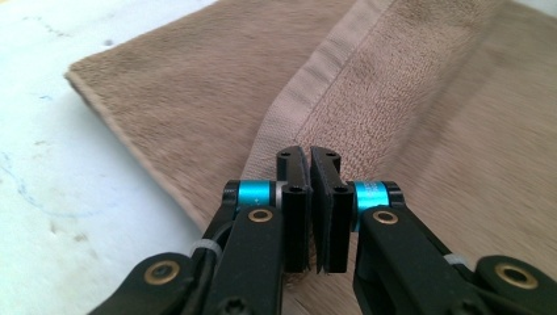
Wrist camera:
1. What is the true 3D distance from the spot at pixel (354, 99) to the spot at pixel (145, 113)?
Approx. 4.8 inches.
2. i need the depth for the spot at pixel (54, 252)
Approx. 5.1 inches.
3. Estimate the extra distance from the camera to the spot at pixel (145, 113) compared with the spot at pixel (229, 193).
Approx. 3.1 inches.
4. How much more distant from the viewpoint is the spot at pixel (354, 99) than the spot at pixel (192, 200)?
Approx. 1.6 inches.
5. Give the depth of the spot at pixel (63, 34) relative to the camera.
Approx. 8.1 inches.
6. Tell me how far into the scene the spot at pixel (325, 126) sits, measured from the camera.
Approx. 6.2 inches.
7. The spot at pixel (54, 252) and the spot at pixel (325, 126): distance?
Approx. 5.7 inches.
